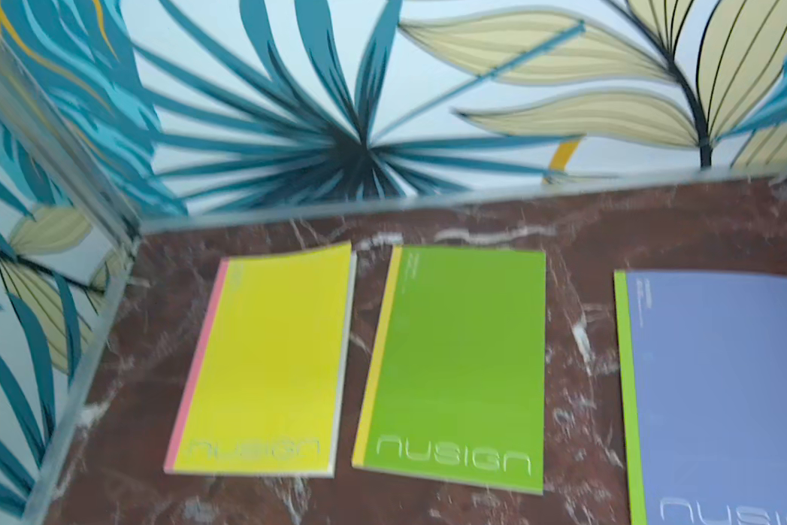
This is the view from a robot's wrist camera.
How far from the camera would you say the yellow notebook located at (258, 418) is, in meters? The camera sees the yellow notebook located at (258, 418) at a depth of 0.439 m.
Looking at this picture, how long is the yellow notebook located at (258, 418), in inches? The longest visible dimension of the yellow notebook located at (258, 418) is 8.3 in.
